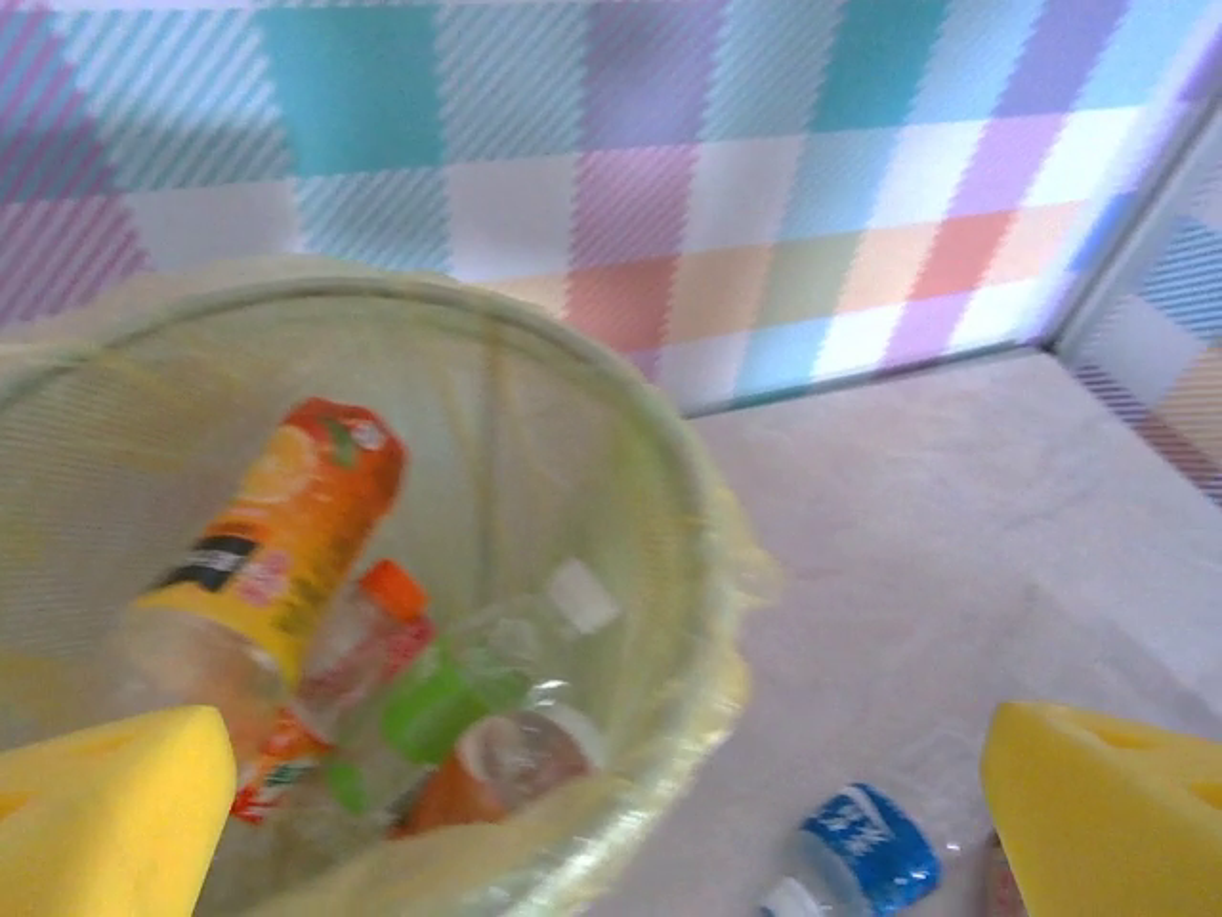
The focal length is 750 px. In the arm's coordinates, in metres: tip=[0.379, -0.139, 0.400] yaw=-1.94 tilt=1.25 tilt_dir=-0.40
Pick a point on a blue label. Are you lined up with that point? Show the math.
Blue label: pixel (860, 822)
Going straight down, the gripper lands: below the image
Offset right in the image ≈ 0.174 m
Offset up in the image ≈ 0.109 m
Image right, in the arm's axes = (cos(yaw), sin(yaw)) = (cos(-1.94), sin(-1.94)) = (-0.361, -0.933)
Image up, in the arm's axes = (-sin(yaw), cos(yaw)) = (0.933, -0.361)
Move = offset right * image right + offset up * image up = 0.174 * (-0.361, -0.933) + 0.109 * (0.933, -0.361) = (0.039, -0.202) m
Goal = tip + move = (0.379, -0.139) + (0.039, -0.202) = (0.418, -0.341) m
Distance to move = sqrt(0.039^2 + (-0.202)^2) = 0.206 m
Lined up (within 0.02 m)? 0.206 >= 0.02, so no
